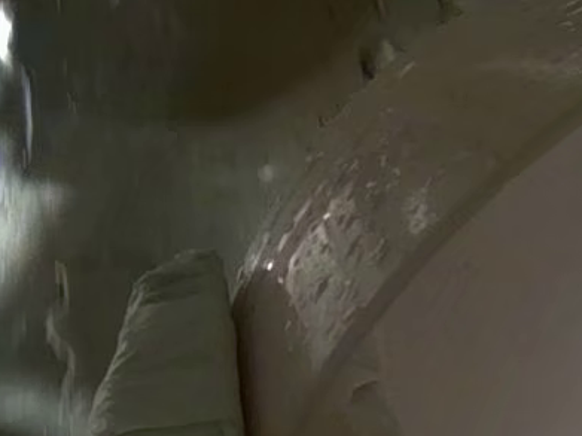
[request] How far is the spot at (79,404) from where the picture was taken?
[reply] around 281 mm
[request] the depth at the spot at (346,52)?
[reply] around 278 mm
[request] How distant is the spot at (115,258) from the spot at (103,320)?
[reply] around 20 mm
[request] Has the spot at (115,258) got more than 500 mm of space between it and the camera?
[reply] no
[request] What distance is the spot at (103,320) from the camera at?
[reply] around 278 mm
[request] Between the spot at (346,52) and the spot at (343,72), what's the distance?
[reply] around 6 mm
